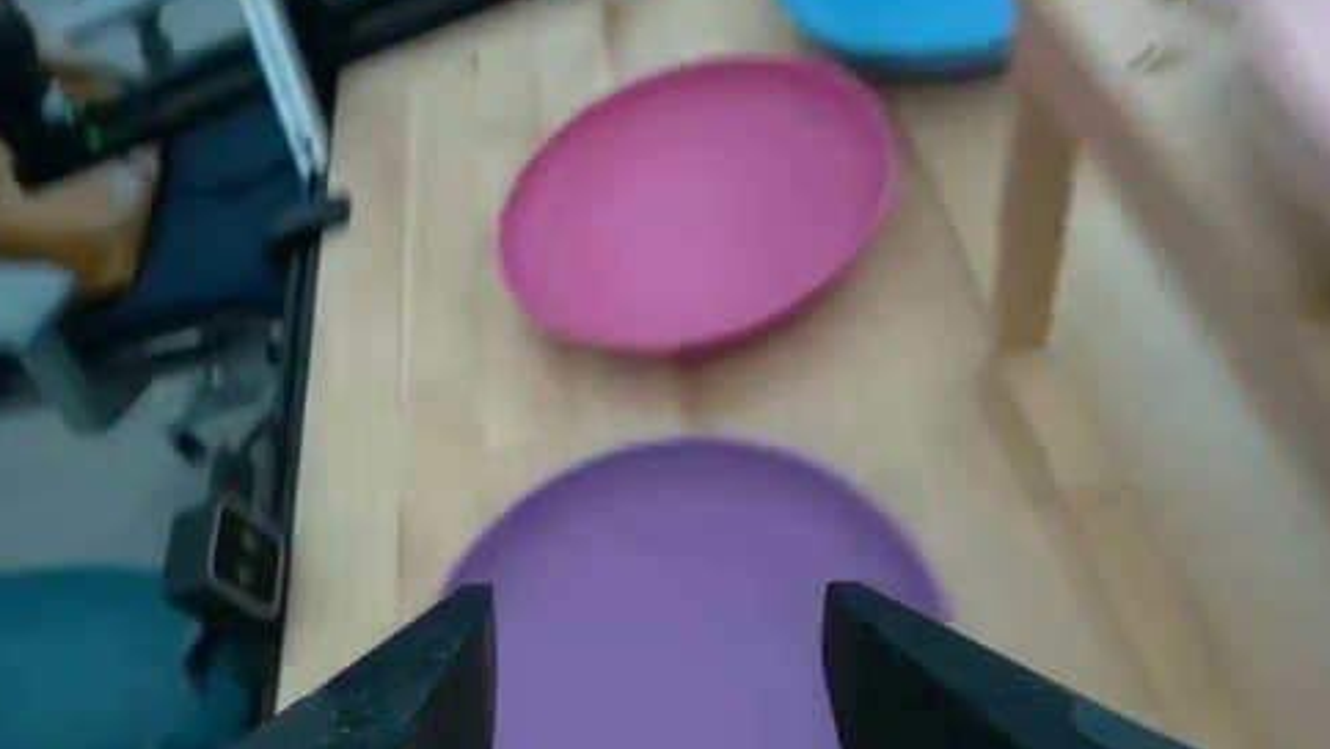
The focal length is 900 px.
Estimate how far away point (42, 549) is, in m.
1.79
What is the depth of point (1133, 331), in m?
0.35
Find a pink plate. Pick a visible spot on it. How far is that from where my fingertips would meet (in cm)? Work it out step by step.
Where the fingertips would meet: pixel (668, 616), depth ≈ 10.9 cm
Pink plate: pixel (698, 205), depth ≈ 46.1 cm
Forward = object depth - fingertip depth = 46.1 - 10.9 = 35.2 cm
Right of the fingertips ≈ 4.9 cm
Down from the fingertips ≈ -15.2 cm
Straight-line distance = sqrt(forward^2 + right^2 + down^2) = sqrt(35.2^2 + 4.9^2 + (-15.2)^2) = 38.7 cm
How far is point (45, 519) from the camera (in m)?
1.84
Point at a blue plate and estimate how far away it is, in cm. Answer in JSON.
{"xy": [912, 17], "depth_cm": 47.1}
